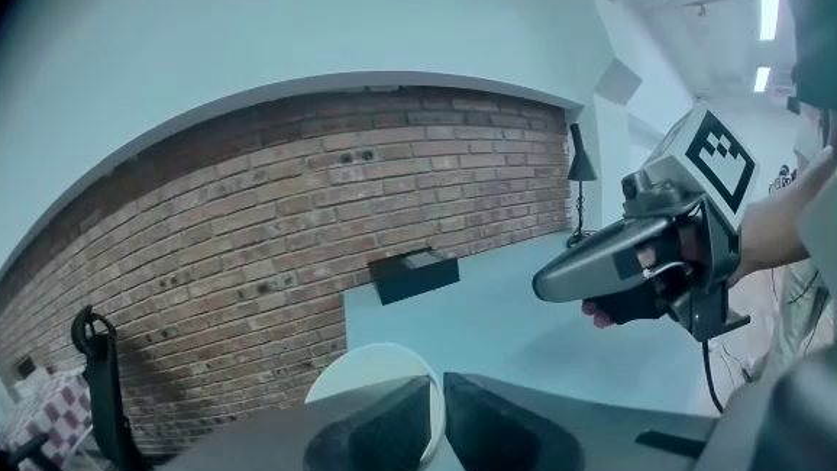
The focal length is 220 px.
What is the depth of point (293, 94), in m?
0.497
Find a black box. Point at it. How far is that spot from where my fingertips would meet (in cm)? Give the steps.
Where the fingertips would meet: pixel (449, 368), depth ≈ 11.0 cm
Black box: pixel (400, 277), depth ≈ 60.5 cm
Forward = object depth - fingertip depth = 60.5 - 11.0 = 49.5 cm
Right of the fingertips ≈ -10.3 cm
Down from the fingertips ≈ -2.5 cm
Straight-line distance = √(forward² + right² + down²) = √(49.5² + (-10.3)² + (-2.5)²) = 50.6 cm
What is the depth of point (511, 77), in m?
0.664
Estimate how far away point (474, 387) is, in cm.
8.3
